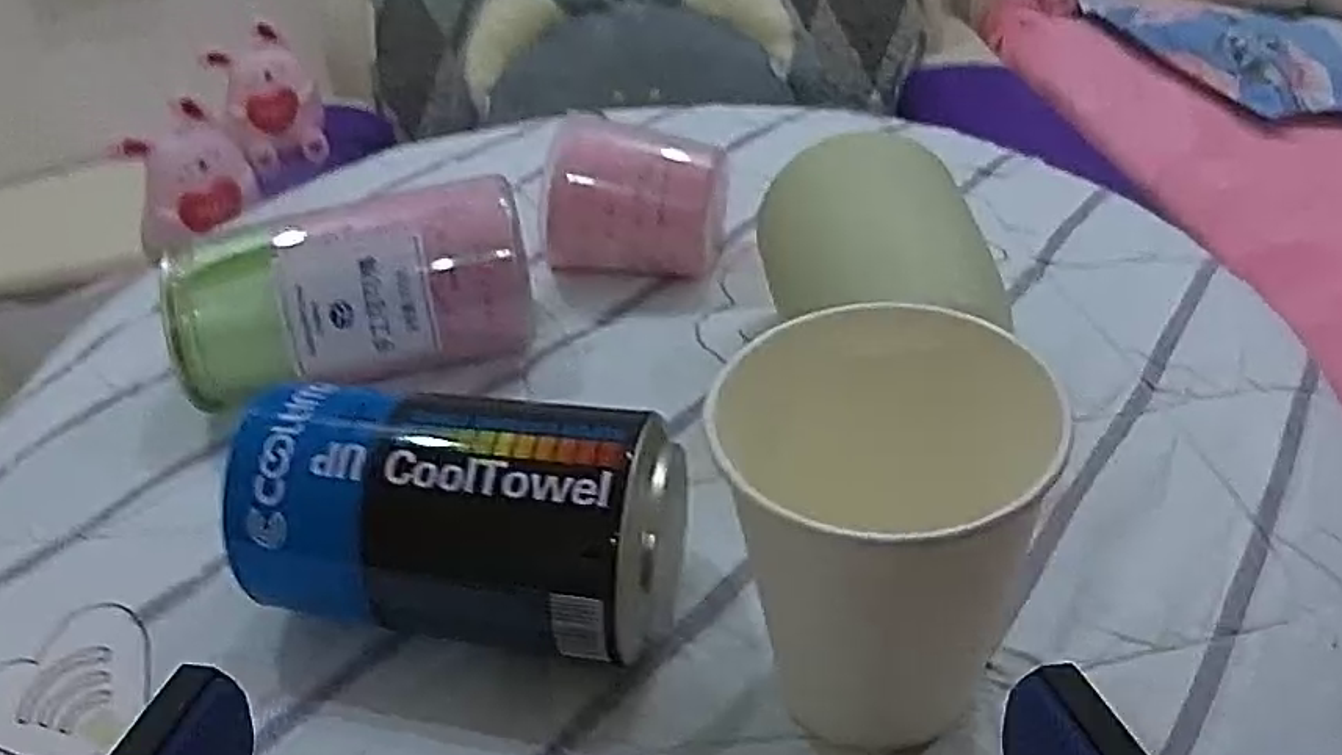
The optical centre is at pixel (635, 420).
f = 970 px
Camera-frame coordinates of the green cup (x right, y down, z forward), in inches? 3.1, -2.0, 11.1
With the camera at the origin and axes x right, y down, z forward, what are the coordinates of the pink roll in inches? 0.2, -3.2, 14.7
